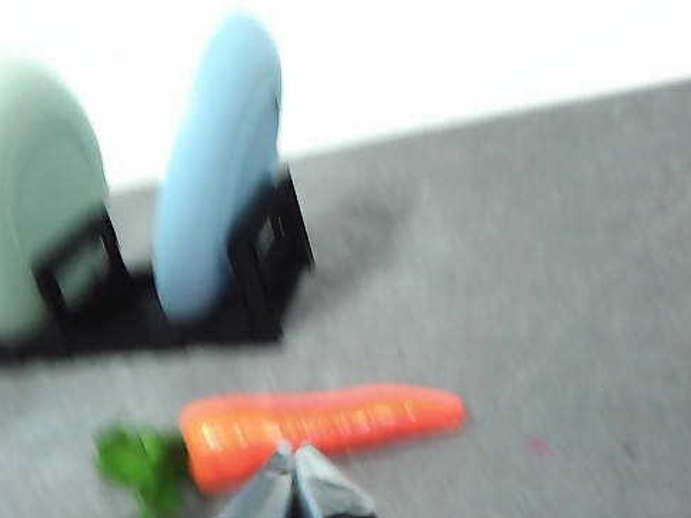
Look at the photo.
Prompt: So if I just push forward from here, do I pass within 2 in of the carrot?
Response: nope

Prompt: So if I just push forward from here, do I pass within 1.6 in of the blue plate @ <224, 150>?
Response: nope

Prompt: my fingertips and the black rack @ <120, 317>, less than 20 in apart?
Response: yep

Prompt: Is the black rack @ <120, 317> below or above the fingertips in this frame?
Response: above

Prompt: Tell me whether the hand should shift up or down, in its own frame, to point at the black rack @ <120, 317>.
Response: down

